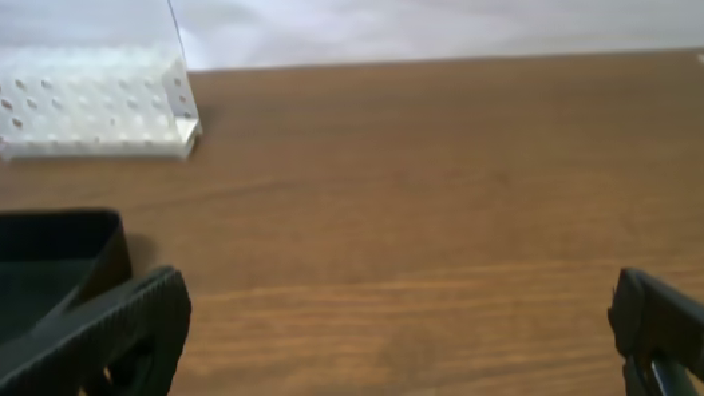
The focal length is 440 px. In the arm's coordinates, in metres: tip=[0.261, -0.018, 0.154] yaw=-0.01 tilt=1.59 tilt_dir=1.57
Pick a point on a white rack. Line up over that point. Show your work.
White rack: pixel (68, 102)
Going straight down, the gripper lands: below the picture
Error right in the picture ≈ -0.327 m
Error up in the picture ≈ 0.276 m
Picture right, in the arm's axes = (cos(yaw), sin(yaw)) = (cos(-0.01), sin(-0.01)) = (1.000, -0.010)
Picture up, in the arm's axes = (-sin(yaw), cos(yaw)) = (0.010, 1.000)
Move = error right · picture right + error up · picture up = -0.327 · (1.000, -0.010) + 0.276 · (0.010, 1.000) = (-0.324, 0.279) m
Target = tip + move = (0.261, -0.018) + (-0.324, 0.279) = (-0.063, 0.261) m
Distance to move = √((-0.324)² + 0.279²) = 0.428 m
Lined up to begin with (within 0.02 m)? 0.428 ≥ 0.02, so no
